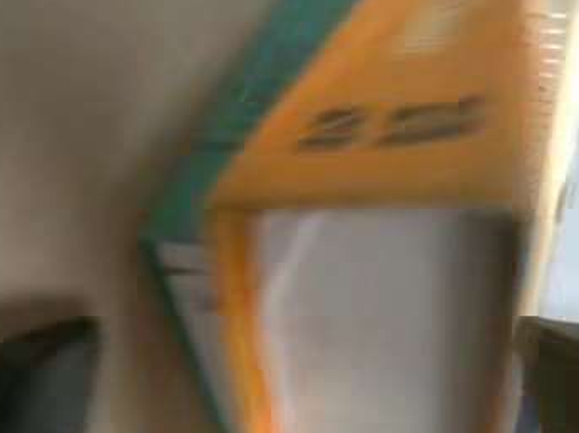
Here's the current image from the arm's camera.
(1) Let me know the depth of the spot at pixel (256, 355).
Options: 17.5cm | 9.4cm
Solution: 9.4cm
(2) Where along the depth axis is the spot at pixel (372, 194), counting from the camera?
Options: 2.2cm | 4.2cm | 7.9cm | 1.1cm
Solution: 7.9cm
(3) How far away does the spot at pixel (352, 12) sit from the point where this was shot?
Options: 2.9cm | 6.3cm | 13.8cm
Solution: 13.8cm
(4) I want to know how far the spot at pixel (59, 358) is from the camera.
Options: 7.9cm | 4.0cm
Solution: 7.9cm
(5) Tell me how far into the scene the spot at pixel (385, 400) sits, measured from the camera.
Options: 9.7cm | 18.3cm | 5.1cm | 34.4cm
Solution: 9.7cm
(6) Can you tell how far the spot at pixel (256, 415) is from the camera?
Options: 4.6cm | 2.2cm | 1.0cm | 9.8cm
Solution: 9.8cm
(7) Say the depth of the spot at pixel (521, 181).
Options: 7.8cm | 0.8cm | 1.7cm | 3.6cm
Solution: 7.8cm
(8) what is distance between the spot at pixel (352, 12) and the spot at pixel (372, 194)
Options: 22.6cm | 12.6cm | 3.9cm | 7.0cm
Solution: 7.0cm
